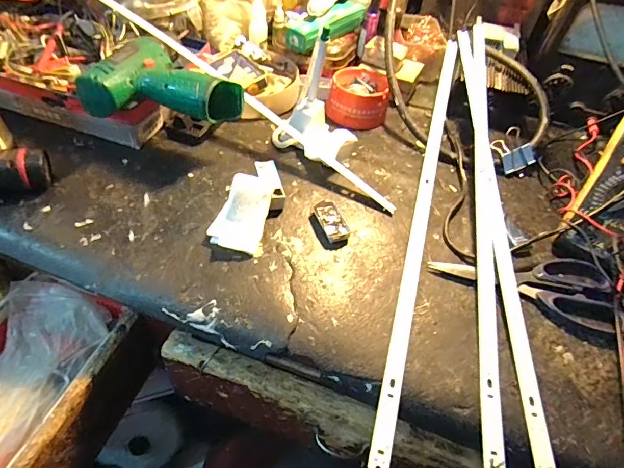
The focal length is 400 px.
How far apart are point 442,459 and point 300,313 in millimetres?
182

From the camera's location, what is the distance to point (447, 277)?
1.286 feet

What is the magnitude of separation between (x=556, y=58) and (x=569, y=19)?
0.053 meters

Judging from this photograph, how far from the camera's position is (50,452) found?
0.332 m

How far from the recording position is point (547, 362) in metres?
0.345

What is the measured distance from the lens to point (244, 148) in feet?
1.611

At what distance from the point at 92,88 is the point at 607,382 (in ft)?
1.775

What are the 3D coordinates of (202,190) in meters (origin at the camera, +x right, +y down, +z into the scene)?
(-0.119, -0.047, 0.431)

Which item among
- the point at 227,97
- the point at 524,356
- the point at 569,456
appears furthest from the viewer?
the point at 227,97

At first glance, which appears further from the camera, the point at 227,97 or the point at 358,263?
the point at 227,97

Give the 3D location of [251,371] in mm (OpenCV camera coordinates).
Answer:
(-58, 132, 383)

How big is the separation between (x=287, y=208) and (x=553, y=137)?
0.427 metres

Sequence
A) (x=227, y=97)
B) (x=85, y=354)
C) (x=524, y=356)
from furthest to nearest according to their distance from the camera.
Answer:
(x=227, y=97) > (x=85, y=354) > (x=524, y=356)

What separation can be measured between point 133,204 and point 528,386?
401mm

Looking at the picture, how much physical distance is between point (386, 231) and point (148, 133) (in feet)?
1.011

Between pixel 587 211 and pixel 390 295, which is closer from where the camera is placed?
pixel 390 295

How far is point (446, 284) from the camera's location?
0.387m

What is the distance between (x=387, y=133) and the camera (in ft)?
1.800

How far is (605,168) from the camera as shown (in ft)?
1.362

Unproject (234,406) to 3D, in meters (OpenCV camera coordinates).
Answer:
(-0.083, 0.184, 0.427)

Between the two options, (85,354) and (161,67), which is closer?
(85,354)

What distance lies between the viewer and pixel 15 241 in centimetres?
37.6

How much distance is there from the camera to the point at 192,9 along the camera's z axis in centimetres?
56.3
